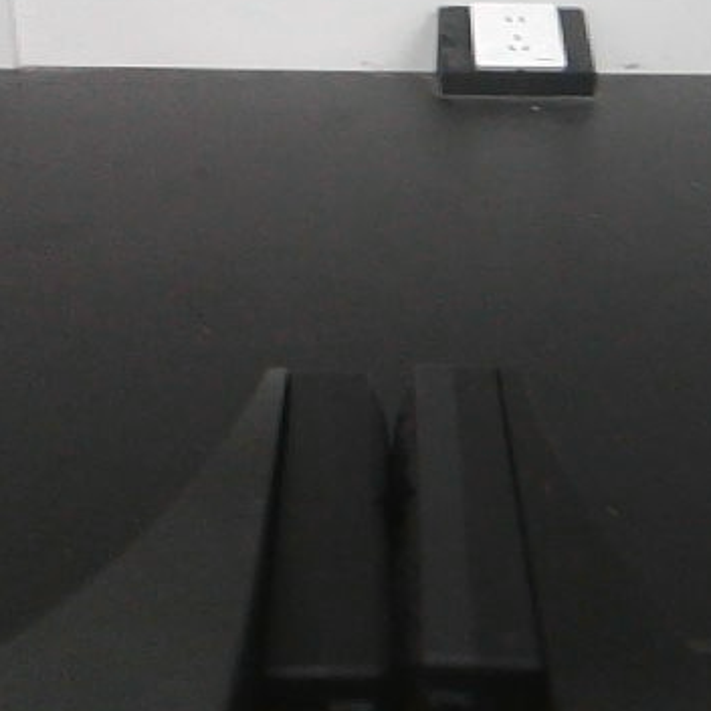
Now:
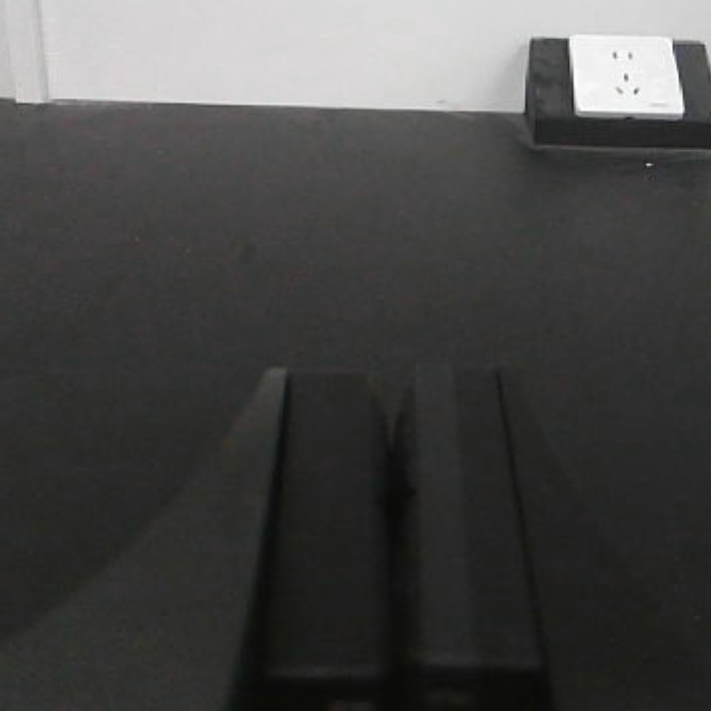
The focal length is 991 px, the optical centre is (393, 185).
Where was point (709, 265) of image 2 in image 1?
[571, 177]
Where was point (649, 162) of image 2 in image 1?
[537, 107]
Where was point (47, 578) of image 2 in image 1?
[56, 369]
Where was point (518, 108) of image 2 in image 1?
[430, 67]
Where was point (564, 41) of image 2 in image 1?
[466, 8]
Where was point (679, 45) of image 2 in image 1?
[562, 10]
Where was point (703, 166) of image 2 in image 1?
[583, 110]
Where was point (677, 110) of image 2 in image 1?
[560, 63]
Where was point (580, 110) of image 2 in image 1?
[480, 65]
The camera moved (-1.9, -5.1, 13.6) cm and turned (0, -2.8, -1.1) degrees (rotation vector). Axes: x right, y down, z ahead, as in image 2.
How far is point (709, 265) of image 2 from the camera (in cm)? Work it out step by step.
Same point in image 1: (571, 177)
Lens distortion: small
Corrected for the turn = (571, 177) rotated by (0, 2.8, 1.1) degrees = (622, 181)
Shift in x = 622 − 709 = -87 px
Pixels from centre = 622 − 393 = 229 px
Depth = (focal length × move right − pixels from centre × move ahead) ÷ shift = (991 × (-1.9) − 229 × 13.6) ÷ (-87) = (-1882.9 − 3114.4) ÷ (-87) = -4997.3 ÷ (-87) = 57.4 cm
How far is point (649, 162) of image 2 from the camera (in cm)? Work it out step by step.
Same point in image 1: (537, 107)
Lens distortion: small
Corrected for the turn = (537, 107) rotated by (0, 2.8, 1.1) degrees = (588, 110)
Shift in x = 588 − 649 = -61 px
Pixels from centre = 588 − 393 = 195 px
Depth = (focal length × move right − pixels from centre × move ahead) ÷ shift = (991 × (-1.9) − 195 × 13.6) ÷ (-61) = (-1882.9 − 2652) ÷ (-61) = -4534.9 ÷ (-61) = 74.3 cm
